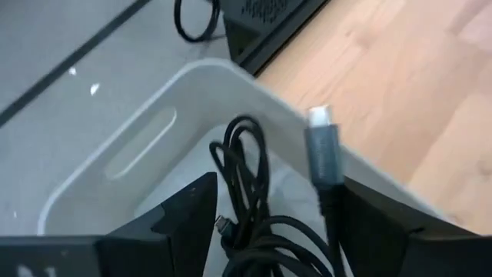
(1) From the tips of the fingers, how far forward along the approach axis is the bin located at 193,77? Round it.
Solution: Approx. 0.05 meters.
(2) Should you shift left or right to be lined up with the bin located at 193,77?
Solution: Left.
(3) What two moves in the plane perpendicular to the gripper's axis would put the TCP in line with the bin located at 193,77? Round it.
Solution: Left by 0.04 meters, then up by 0.04 meters.
